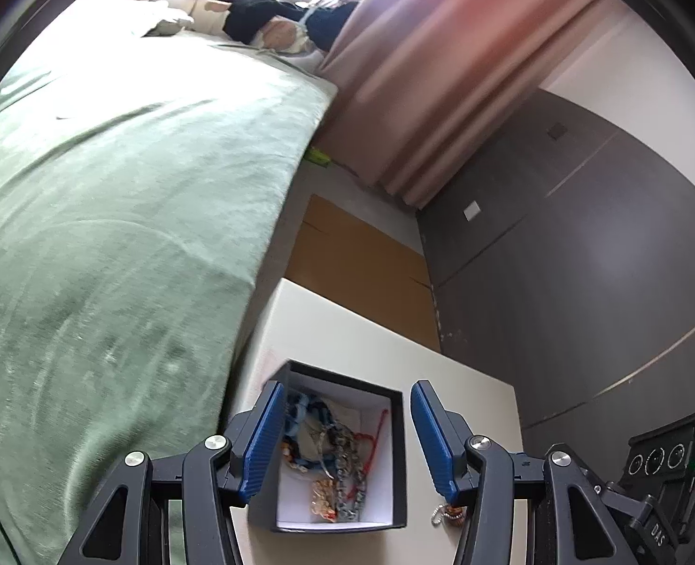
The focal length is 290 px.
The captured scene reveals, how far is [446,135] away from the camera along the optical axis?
1290mm

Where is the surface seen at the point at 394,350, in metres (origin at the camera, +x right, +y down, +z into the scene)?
(0.055, 0.079, 0.327)

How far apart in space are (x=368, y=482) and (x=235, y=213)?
31.6 cm

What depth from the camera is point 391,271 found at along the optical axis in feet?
4.01

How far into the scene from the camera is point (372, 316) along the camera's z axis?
39.21 inches

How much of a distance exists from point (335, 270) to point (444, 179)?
3.038 ft

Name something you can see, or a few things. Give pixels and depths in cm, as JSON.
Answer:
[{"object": "dark wardrobe", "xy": [579, 267], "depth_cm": 67.6}, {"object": "brown bead", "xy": [448, 514], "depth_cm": 22.0}, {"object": "green cover", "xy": [110, 220], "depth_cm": 21.4}, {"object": "black box", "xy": [343, 381], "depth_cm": 20.4}, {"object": "white table", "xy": [344, 323], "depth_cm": 30.9}]

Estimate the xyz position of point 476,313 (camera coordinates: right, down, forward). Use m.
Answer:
(0.483, 0.106, 1.001)

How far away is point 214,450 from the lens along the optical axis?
0.07 meters

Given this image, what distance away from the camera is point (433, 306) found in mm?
1234

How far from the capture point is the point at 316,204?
1228 millimetres

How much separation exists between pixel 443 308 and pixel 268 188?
97.6 centimetres

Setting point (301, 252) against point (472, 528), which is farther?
point (301, 252)

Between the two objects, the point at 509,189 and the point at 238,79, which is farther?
the point at 509,189

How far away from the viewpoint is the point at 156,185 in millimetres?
275

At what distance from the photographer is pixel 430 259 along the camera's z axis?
1.41m

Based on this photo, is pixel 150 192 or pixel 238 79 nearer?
pixel 150 192

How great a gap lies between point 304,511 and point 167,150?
1.479 feet
